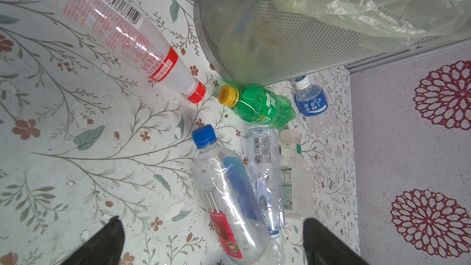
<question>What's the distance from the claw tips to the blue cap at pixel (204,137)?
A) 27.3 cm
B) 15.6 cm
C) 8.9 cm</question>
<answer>B) 15.6 cm</answer>
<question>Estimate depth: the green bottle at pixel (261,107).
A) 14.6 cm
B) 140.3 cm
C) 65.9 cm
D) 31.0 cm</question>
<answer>D) 31.0 cm</answer>
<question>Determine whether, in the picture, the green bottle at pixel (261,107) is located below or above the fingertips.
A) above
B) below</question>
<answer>A) above</answer>
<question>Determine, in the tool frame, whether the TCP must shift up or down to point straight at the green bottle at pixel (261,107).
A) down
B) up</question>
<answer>A) down</answer>
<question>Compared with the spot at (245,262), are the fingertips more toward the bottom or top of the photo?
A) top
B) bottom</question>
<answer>A) top</answer>
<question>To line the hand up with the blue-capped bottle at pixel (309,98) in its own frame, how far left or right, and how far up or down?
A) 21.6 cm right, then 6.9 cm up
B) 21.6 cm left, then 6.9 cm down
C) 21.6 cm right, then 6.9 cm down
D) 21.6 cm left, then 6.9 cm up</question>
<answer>C) 21.6 cm right, then 6.9 cm down</answer>
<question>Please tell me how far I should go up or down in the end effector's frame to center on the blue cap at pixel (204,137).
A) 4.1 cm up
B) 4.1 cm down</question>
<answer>B) 4.1 cm down</answer>
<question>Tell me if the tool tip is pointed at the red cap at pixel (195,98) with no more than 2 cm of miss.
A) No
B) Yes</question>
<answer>A) No</answer>
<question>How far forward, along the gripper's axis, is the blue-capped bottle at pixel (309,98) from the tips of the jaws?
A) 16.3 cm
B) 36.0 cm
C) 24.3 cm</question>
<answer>B) 36.0 cm</answer>
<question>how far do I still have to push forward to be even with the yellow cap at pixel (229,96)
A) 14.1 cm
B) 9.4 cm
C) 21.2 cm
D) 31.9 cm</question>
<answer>C) 21.2 cm</answer>
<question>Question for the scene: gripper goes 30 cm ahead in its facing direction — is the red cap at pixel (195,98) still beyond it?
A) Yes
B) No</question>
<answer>B) No</answer>
